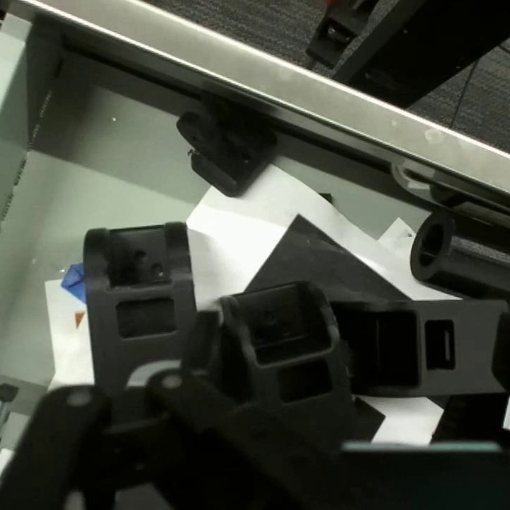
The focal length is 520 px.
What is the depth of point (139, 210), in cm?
26.3
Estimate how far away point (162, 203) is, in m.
0.27
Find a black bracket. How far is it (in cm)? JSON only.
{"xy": [141, 302], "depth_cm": 21.8}
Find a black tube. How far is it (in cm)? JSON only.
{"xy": [474, 259], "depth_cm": 26.1}
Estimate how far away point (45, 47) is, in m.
0.23
